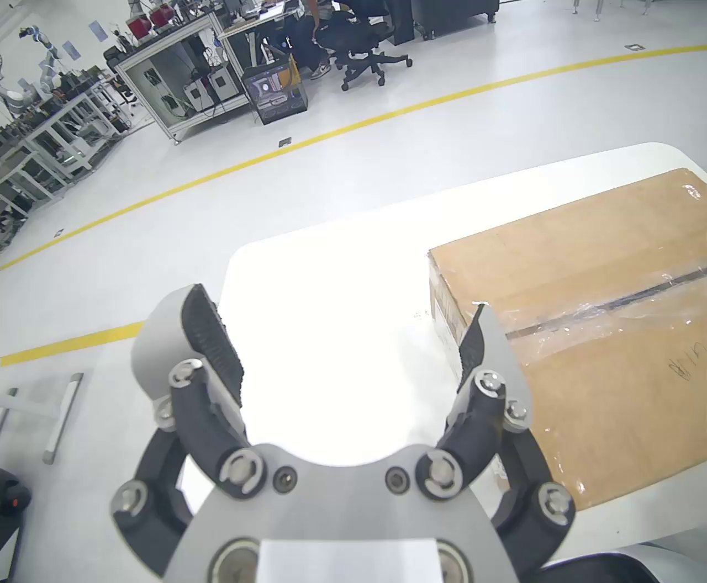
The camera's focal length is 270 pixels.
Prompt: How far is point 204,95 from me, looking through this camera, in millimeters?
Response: approx. 2613 mm

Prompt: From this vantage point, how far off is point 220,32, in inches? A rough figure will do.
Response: approx. 85 in

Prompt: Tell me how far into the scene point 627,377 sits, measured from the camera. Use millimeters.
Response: approx. 180 mm

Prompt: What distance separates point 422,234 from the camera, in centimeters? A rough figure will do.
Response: approx. 52 cm

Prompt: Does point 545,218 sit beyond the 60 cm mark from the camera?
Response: no

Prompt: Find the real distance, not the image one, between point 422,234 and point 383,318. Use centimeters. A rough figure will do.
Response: approx. 19 cm

